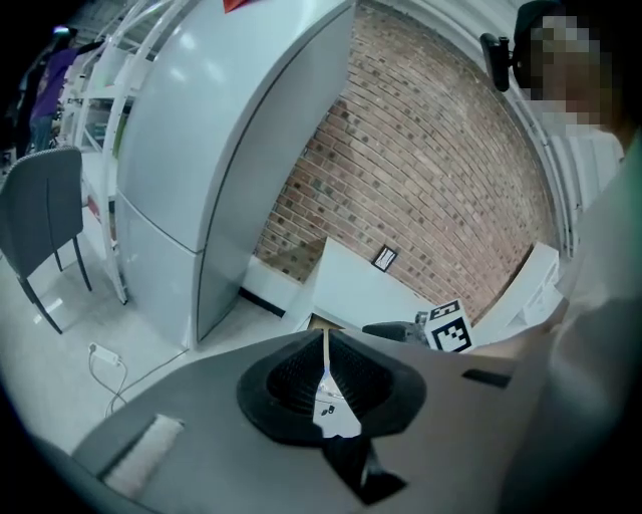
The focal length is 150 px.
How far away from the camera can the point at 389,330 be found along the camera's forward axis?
0.282 meters

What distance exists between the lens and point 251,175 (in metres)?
0.408

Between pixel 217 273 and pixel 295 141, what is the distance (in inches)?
24.71

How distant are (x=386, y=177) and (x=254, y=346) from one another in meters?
0.936

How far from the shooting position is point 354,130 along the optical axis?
68.2 centimetres

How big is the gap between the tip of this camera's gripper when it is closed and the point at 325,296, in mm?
299

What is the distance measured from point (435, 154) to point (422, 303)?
95.4cm

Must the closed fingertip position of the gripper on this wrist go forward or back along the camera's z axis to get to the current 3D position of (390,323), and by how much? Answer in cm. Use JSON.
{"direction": "forward", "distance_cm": 18.7}

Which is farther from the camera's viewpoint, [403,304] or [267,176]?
[403,304]

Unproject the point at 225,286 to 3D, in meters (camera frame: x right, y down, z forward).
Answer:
(-0.514, 0.172, 0.699)

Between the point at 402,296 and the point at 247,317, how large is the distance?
1024mm

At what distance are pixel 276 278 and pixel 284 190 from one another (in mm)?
592

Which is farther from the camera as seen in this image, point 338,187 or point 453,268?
point 453,268

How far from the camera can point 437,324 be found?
177mm

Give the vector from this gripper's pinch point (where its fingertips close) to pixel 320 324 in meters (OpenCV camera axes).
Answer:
(-0.022, 0.235, 0.470)

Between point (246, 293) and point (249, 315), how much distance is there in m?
0.175

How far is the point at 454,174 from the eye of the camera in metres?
0.710

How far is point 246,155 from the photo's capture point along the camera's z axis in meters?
0.322

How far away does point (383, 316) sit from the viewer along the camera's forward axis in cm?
47.9

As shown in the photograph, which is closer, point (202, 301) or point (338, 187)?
point (202, 301)

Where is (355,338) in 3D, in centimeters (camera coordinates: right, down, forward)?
(2.0, 5.3, 8.7)

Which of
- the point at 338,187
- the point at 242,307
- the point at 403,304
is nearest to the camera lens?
the point at 403,304

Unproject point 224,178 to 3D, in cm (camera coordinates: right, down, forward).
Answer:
(-23.5, -17.9, 29.9)

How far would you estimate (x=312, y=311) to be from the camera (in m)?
0.448

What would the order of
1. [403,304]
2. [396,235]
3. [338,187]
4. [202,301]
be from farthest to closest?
[396,235] → [338,187] → [403,304] → [202,301]

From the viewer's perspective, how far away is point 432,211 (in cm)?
81.5

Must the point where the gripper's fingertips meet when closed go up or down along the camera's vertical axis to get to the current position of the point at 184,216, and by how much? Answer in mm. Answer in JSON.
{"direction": "up", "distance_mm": 147}
